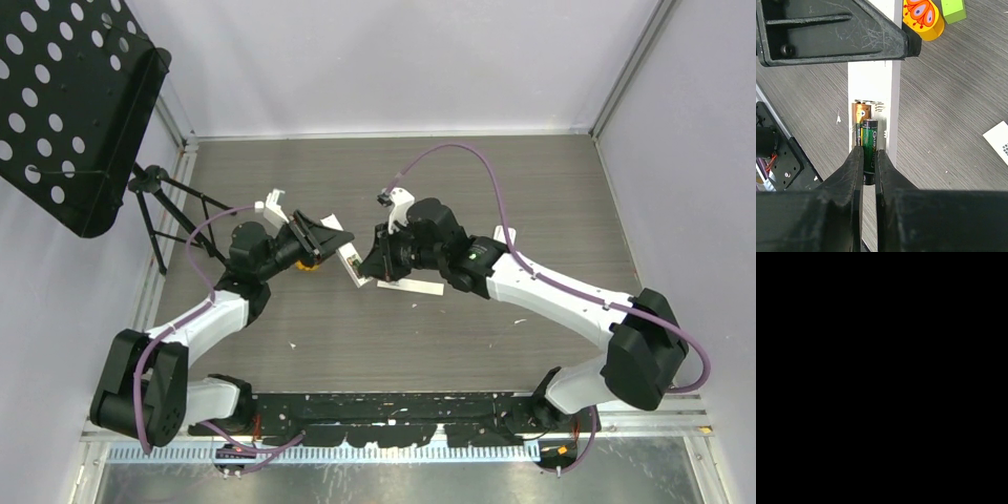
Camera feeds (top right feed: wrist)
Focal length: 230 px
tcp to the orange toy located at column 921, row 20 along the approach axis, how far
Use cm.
21.6 centimetres in the pointing direction.
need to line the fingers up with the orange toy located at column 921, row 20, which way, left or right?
The orange toy located at column 921, row 20? right.
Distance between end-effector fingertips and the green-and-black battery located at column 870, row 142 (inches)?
Estimated at 0.4 inches.
